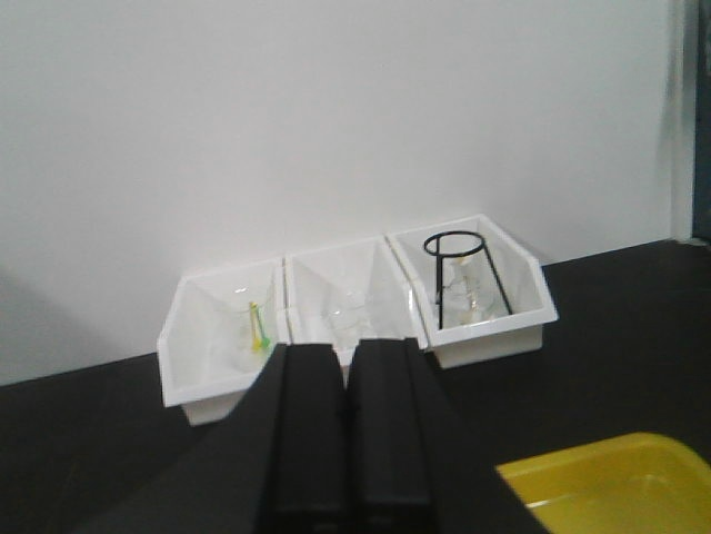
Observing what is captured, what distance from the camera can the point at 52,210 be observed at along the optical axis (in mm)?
751

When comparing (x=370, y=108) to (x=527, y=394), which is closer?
(x=527, y=394)

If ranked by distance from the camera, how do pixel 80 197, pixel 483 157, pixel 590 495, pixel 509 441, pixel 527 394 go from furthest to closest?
pixel 483 157 > pixel 80 197 > pixel 527 394 > pixel 509 441 > pixel 590 495

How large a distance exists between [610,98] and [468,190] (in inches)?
9.49

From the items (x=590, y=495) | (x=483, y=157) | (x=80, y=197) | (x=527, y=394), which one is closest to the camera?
(x=590, y=495)

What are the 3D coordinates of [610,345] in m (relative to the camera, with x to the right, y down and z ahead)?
(0.326, 0.124, 0.673)

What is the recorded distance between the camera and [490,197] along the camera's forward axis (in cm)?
83.6

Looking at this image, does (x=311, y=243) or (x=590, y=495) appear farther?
(x=311, y=243)

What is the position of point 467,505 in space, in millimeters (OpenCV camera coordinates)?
(16, 33, 71)

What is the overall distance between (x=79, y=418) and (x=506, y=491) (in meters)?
0.772

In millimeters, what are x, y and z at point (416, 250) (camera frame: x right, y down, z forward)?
(109, 11, 816)

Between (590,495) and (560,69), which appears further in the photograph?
(560,69)

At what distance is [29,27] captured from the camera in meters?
0.667

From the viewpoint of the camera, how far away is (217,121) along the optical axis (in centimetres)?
74.0

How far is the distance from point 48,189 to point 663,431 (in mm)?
777

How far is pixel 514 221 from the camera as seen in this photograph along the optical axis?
0.856m

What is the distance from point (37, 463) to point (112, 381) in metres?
0.154

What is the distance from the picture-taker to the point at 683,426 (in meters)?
0.539

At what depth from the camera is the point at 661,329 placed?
2.243 ft

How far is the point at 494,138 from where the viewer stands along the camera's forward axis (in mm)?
803

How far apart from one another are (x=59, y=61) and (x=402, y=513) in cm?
75.7

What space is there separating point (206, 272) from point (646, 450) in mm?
588

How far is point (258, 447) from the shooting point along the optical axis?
8.1cm
